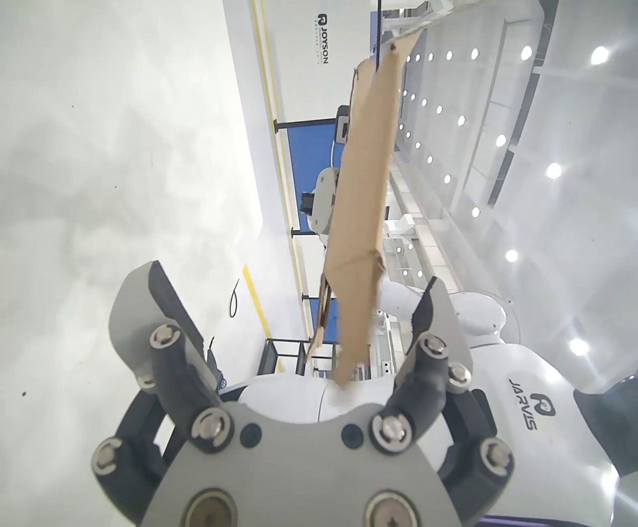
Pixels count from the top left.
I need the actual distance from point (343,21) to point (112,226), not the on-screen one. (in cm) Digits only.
294.0
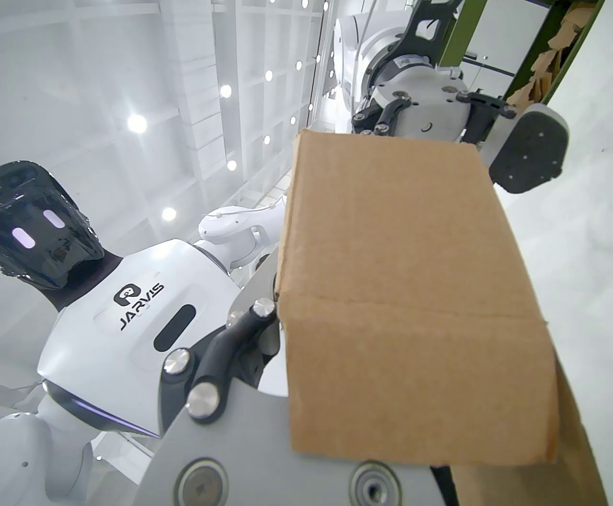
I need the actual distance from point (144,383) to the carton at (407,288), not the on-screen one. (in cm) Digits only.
34.9
